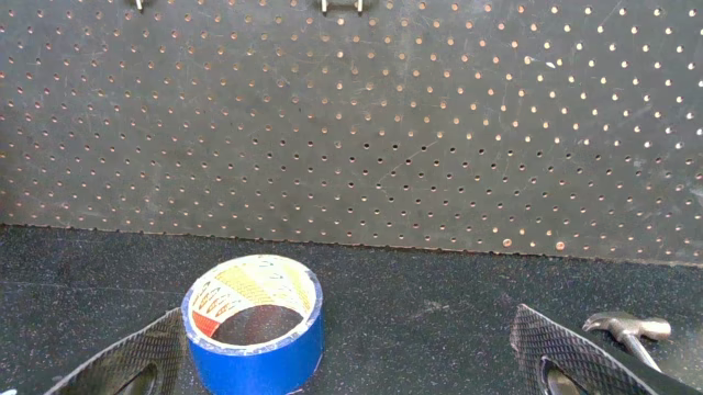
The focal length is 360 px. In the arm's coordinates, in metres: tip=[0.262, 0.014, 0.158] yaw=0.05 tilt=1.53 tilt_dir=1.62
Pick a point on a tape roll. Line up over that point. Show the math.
Tape roll: pixel (269, 367)
Going straight down, the gripper lands: below the image
Offset right in the image ≈ -0.045 m
Offset up in the image ≈ 0.060 m
Image right, in the arm's axes = (cos(yaw), sin(yaw)) = (cos(0.05), sin(0.05)) = (0.999, 0.050)
Image up, in the arm's axes = (-sin(yaw), cos(yaw)) = (-0.050, 0.999)
Move = offset right × image right + offset up × image up = -0.045 × (0.999, 0.050) + 0.060 × (-0.050, 0.999) = (-0.048, 0.058) m
New position = tip + move = (0.262, 0.014) + (-0.048, 0.058) = (0.214, 0.072) m
Length of the move = √((-0.048)² + 0.058²) = 0.075 m
Lined up before moving (within 0.02 m)? 0.075 ≥ 0.02, so no
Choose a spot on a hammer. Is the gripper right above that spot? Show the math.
Hammer: pixel (626, 327)
Going straight down, the gripper lands: below the image
Offset right in the image ≈ 0.208 m
Offset up in the image ≈ 0.116 m
Image right, in the arm's axes = (cos(yaw), sin(yaw)) = (cos(0.05), sin(0.05)) = (0.999, 0.050)
Image up, in the arm's axes = (-sin(yaw), cos(yaw)) = (-0.050, 0.999)
Move = offset right × image right + offset up × image up = 0.208 × (0.999, 0.050) + 0.116 × (-0.050, 0.999) = (0.202, 0.126) m
New position = tip + move = (0.262, 0.014) + (0.202, 0.126) = (0.464, 0.140) m
Length of the move = √(0.202² + 0.126²) = 0.238 m
Lined up (within 0.02 m)? 0.238 ≥ 0.02, so no
